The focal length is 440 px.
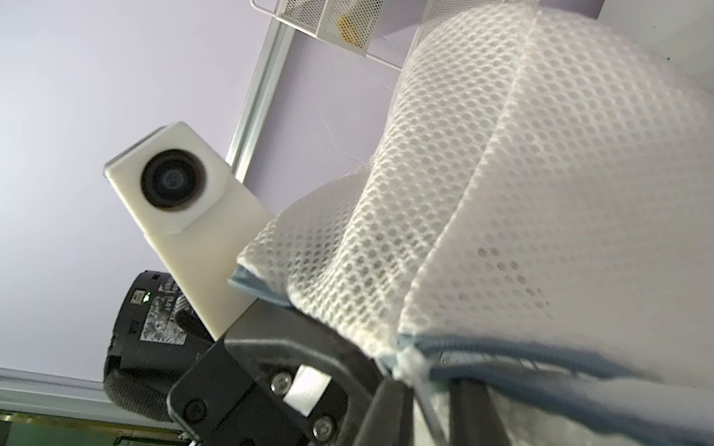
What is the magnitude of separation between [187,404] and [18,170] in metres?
0.54

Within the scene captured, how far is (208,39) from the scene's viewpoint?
0.55 metres

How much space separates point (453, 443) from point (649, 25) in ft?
1.81

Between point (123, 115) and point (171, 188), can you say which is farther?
point (123, 115)

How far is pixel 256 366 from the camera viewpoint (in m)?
0.17

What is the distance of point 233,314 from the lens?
0.21m

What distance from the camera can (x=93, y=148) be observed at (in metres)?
0.59

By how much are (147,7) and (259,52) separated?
129 millimetres

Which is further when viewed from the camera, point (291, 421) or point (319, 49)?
point (319, 49)

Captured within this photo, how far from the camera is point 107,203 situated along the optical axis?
0.61 meters

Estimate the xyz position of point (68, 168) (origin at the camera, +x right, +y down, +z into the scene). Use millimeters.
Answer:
(-341, -68, 594)

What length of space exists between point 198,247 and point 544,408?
5.66 inches

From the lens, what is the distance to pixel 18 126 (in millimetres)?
571

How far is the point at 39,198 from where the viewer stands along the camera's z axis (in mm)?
605

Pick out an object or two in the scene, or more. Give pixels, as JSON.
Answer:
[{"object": "laundry bag", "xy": [589, 172]}]

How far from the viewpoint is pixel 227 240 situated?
198mm

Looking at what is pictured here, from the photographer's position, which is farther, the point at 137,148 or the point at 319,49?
the point at 319,49

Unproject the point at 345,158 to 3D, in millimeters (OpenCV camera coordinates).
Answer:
(-12, -88, 633)
